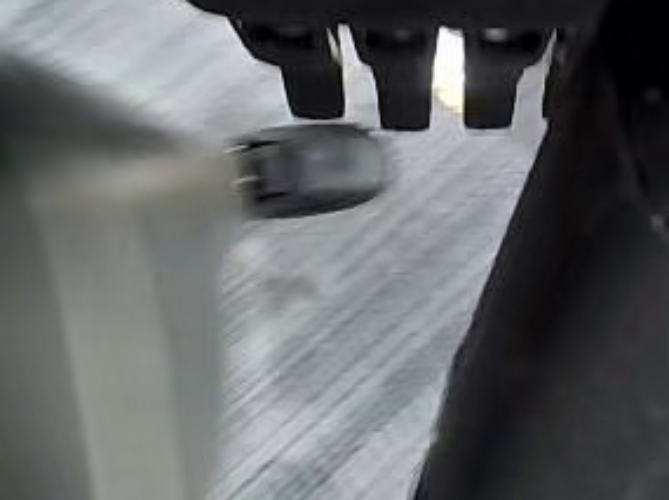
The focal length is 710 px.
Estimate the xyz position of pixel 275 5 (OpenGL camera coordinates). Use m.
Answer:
(-0.006, 0.027, -0.081)

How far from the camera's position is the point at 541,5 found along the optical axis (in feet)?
0.226

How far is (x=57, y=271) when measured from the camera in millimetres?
124

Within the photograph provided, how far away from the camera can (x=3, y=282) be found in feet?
0.369

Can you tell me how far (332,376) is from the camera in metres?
0.590

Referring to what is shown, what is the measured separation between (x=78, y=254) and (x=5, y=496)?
0.043 metres

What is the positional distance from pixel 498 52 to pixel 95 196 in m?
0.083

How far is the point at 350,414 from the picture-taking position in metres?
0.592

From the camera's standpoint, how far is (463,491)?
0.073 m

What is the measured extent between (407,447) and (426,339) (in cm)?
9.0

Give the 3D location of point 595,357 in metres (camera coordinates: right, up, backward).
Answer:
(0.022, -0.009, -0.058)

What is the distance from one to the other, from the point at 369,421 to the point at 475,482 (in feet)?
1.754

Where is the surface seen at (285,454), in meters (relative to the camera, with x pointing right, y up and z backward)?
(-0.036, -0.163, -0.592)

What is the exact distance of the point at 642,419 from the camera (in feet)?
0.188

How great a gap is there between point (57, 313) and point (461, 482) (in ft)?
0.240

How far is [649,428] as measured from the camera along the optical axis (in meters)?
0.057

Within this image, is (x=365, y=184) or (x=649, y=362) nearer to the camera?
(x=649, y=362)

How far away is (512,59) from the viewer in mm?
129
